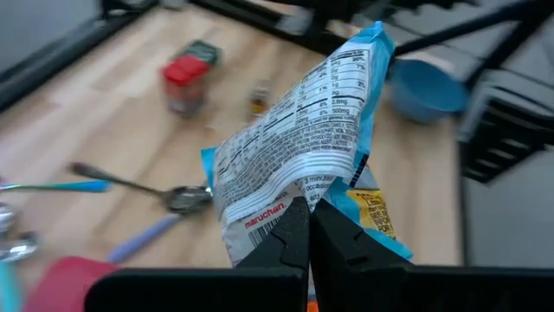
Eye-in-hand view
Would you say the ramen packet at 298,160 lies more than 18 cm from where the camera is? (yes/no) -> no
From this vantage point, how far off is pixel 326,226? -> 7.8 cm
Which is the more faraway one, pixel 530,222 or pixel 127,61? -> pixel 530,222
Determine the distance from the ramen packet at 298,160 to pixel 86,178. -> 39.3 cm
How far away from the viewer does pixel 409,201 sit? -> 47.6 cm
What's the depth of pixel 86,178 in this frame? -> 38.9 cm
